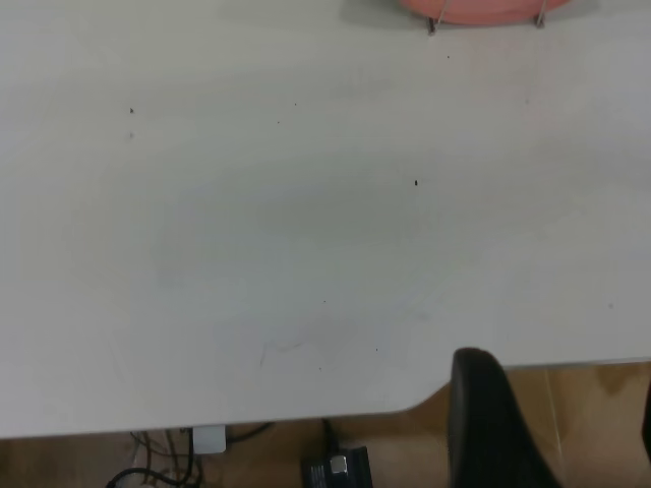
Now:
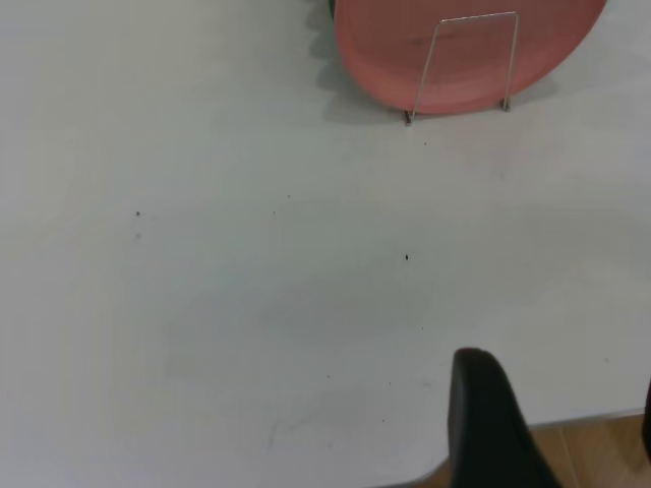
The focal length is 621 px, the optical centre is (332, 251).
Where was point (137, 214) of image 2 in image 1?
[131, 110]
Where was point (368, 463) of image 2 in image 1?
[358, 390]
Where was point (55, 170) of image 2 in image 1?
[43, 53]
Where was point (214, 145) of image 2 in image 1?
[217, 39]
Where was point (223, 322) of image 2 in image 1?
[218, 236]
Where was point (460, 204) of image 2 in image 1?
[478, 129]
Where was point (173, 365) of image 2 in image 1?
[165, 276]
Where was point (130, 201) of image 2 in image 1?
[124, 95]
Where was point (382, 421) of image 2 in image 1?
[376, 350]
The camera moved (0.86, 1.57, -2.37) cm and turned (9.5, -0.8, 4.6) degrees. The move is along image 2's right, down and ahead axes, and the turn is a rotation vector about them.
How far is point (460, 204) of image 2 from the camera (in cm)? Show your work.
In image 1: (478, 129)
Lens distortion: small
With the camera's turn undone = (478, 129) rotated by (-9.5, 0.8, -4.6) degrees = (478, 222)
Disparity in x = 478 - 460 = 18 px
Pixels from centre = 478 - 332 = 146 px
Depth = (focal length × move right - pixels from centre × move ahead) / disparity = (621 × 0.86 - 146 × (-2.37)) / 18 = (534.06 - (-346.02)) / 18 = 880.08 / 18 = 48.9 cm
